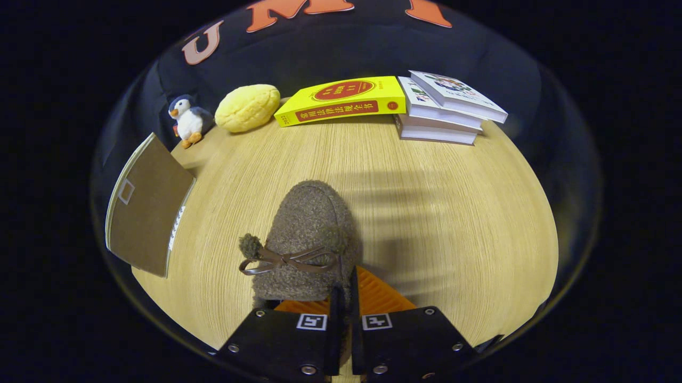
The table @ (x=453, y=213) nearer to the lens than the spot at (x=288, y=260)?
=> No.
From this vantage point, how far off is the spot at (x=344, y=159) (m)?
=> 0.265
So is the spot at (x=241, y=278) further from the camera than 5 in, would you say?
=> Yes.
